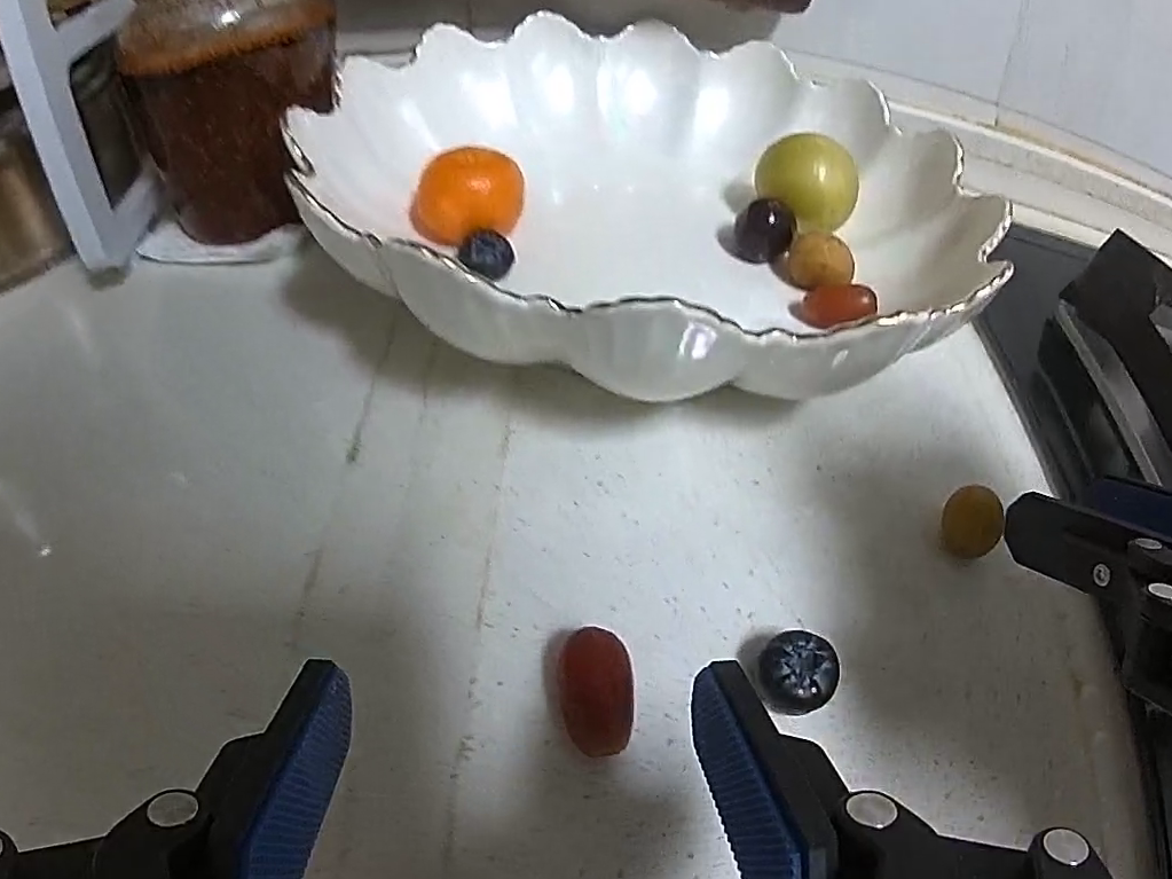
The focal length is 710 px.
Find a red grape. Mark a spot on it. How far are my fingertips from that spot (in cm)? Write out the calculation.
Where the fingertips would meet: at (517, 674), depth ≈ 13.1 cm
Red grape: at (595, 690), depth ≈ 15.8 cm
Ahead = object depth − fingertip depth = 15.8 − 13.1 = 2.7 cm
Right of the fingertips ≈ 1.8 cm
Down from the fingertips ≈ 1.1 cm
Distance = √(ahead² + right² + down²) = √(2.7² + 1.8² + 1.1²) = 3.4 cm
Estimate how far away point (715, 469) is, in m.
0.217
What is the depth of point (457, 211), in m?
0.260
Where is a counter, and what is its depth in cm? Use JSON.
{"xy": [92, 516], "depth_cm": 20.7}
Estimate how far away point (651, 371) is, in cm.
18.2
